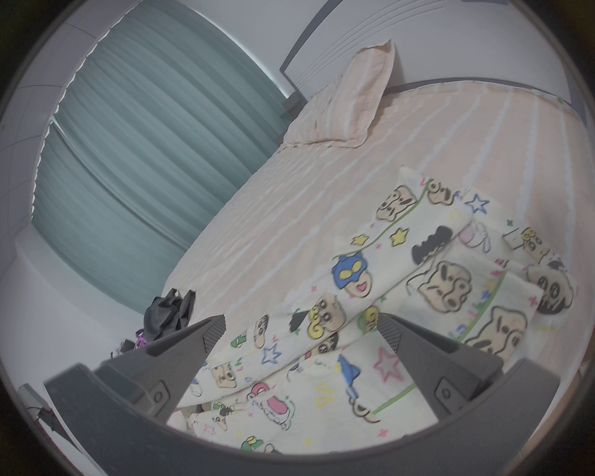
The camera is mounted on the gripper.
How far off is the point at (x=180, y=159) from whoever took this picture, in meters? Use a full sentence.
Seen from the camera, the point at (x=180, y=159) lies at a depth of 1.122 meters.
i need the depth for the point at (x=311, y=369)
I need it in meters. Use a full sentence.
The point at (x=311, y=369) is at a depth of 0.131 meters.
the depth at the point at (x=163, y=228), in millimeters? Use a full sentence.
Looking through the camera, the point at (x=163, y=228) is about 1321 millimeters away.
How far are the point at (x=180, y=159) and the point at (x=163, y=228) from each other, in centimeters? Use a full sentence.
The point at (x=180, y=159) and the point at (x=163, y=228) are 71.1 centimeters apart.
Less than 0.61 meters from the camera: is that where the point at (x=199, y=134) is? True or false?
False
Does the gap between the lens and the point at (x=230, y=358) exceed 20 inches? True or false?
False
